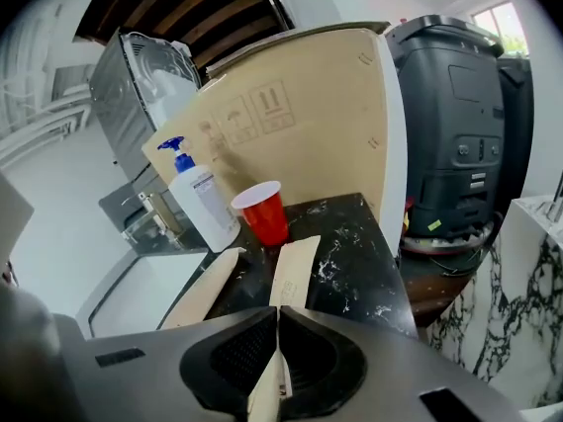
Hey, how wide's the red plastic cup near [262, 212]?
Answer: 5.5 cm
How long is the red plastic cup near [262, 212] at its longest point?
Answer: 9.4 cm
What is the depth value of the black white-veined marble worktop near [354, 245]?
Answer: 17.4 cm
